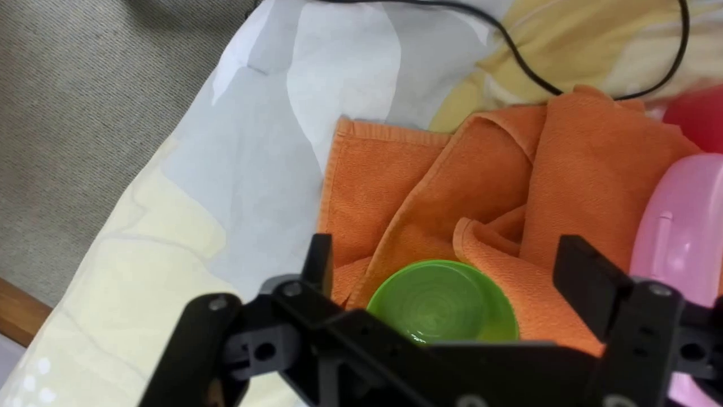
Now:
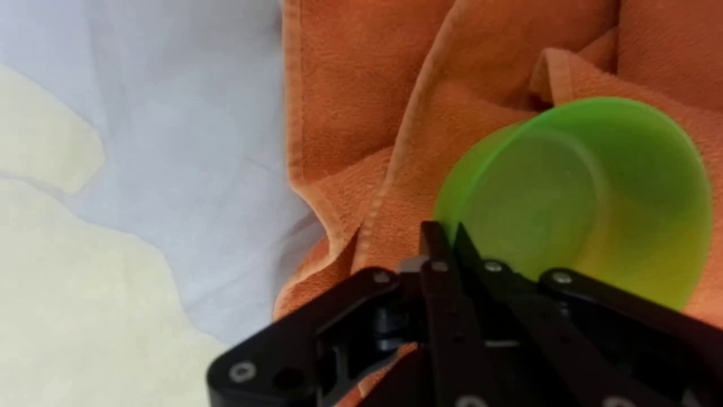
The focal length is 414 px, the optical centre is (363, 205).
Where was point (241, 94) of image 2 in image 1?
[296, 220]
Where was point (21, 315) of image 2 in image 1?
[172, 314]
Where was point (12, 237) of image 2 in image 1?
[178, 276]
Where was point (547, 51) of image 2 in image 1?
[460, 220]
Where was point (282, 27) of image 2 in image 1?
[321, 189]
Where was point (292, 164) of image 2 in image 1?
hidden
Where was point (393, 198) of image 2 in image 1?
[368, 286]
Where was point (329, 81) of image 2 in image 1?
[342, 218]
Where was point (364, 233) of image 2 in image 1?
[349, 302]
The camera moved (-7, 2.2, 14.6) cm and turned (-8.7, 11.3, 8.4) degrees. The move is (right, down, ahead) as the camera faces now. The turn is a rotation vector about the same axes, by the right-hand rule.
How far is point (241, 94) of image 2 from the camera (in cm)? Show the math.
In image 1: (296, 220)
Lens distortion: small
Without the rotation = (296, 220) rotated by (8.7, -11.3, -8.4) degrees = (206, 173)
Shift in y = 173 − 94 = 79 px
Pixels from centre = 173 − 205 = -32 px
Depth = (focal length × move down − pixels from centre × move ahead) / shift = (414 × 2.2 − (-32) × 14.6) / 79 = (910.8 − (-467.2)) / 79 = 1378 / 79 = 17.4 cm
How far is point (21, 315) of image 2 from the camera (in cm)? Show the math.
In image 1: (172, 314)
Lens distortion: small
Without the rotation = (172, 314) rotated by (8.7, -11.3, -8.4) degrees = (87, 292)
Shift in x = 87 − 21 = 66 px
Pixels from centre = 87 − 363 = -276 px
Depth = (focal length × move right − pixels from centre × move ahead) / shift = (414 × (-7) − (-276) × 14.6) / 66 = (-2898 − (-4029.6)) / 66 = 1131.6 / 66 = 17.1 cm
